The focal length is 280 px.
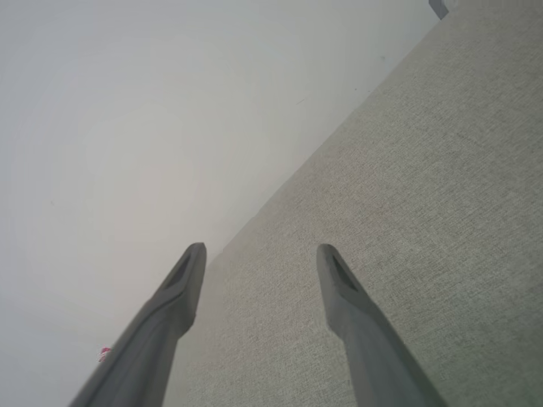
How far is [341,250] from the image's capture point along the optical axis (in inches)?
9.22

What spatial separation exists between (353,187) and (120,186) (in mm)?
528

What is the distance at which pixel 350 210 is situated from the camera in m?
0.252

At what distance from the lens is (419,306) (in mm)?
165

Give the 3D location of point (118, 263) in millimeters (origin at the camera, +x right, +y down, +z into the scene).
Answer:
(-403, 160, 723)

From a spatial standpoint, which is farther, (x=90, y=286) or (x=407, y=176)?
(x=90, y=286)

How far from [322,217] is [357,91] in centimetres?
35.9

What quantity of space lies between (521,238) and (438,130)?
0.110m

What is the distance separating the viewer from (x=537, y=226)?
14.3cm

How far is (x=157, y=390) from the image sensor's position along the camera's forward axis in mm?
66

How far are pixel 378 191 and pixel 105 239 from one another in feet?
2.198

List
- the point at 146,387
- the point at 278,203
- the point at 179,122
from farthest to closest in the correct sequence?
the point at 179,122
the point at 278,203
the point at 146,387

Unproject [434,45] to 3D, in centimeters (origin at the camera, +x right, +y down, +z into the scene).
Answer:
(17.6, -17.1, 30.7)

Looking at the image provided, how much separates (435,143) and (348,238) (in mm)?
99

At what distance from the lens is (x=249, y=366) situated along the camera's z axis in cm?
24.9

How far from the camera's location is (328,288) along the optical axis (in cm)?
9.3

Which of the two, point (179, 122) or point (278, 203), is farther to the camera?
point (179, 122)

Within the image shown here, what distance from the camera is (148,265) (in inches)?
28.98

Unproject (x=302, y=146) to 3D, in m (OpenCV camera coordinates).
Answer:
(0.064, -0.118, 0.587)

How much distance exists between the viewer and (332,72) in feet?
1.684

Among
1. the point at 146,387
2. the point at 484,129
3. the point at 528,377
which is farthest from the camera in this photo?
the point at 484,129

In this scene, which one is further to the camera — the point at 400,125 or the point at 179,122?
the point at 179,122

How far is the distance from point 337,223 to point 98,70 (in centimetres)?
49.1
